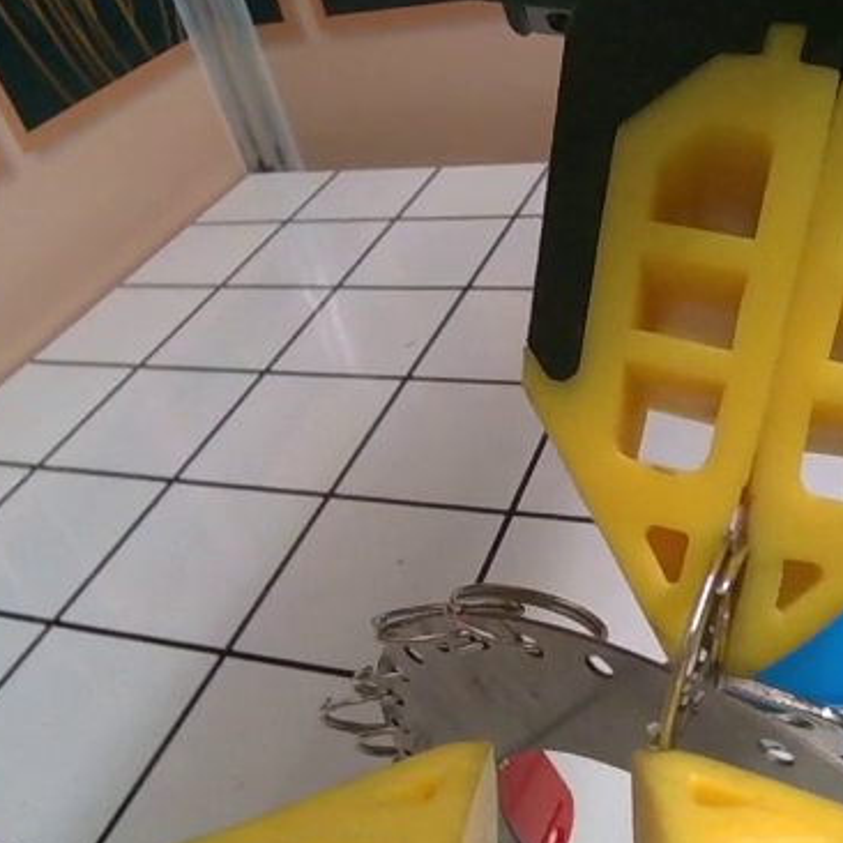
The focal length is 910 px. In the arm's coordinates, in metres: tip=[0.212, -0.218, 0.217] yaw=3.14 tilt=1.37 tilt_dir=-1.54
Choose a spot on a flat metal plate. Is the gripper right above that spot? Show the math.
Flat metal plate: at (512, 692)
Where the gripper would land: below the picture
Gap right in the picture ~ -0.007 m
Gap up in the picture ~ 0.015 m
Picture right, in the arm's axes = (cos(yaw), sin(yaw)) = (cos(3.14), sin(3.14)) = (-1.000, 0.002)
Picture up, in the arm's axes = (-sin(yaw), cos(yaw)) = (-0.002, -1.000)
Move = gap right * picture right + gap up * picture up = -0.007 * (-1.000, 0.002) + 0.015 * (-0.002, -1.000) = (0.007, -0.015) m
New position = tip + move = (0.212, -0.218) + (0.007, -0.015) = (0.219, -0.233) m
Length of the move = sqrt(0.007**2 + (-0.015)**2) = 0.017 m
Lined up (within 0.02 m)? 0.017 < 0.02, so yes
